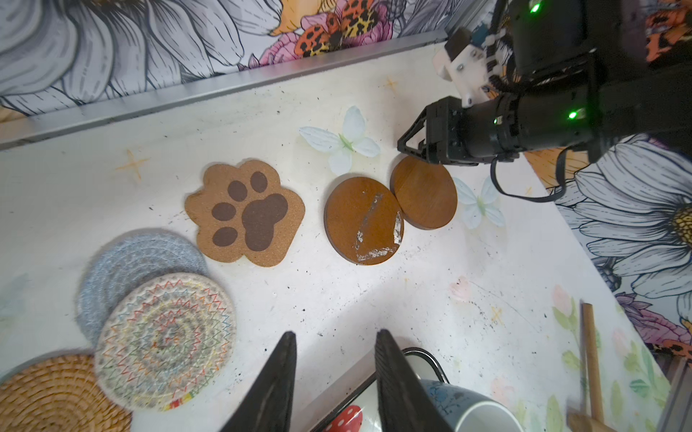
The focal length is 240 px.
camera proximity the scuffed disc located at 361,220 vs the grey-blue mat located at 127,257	grey-blue mat
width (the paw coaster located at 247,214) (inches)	4.5
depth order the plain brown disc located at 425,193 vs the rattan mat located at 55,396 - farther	plain brown disc
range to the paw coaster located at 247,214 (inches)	10.9
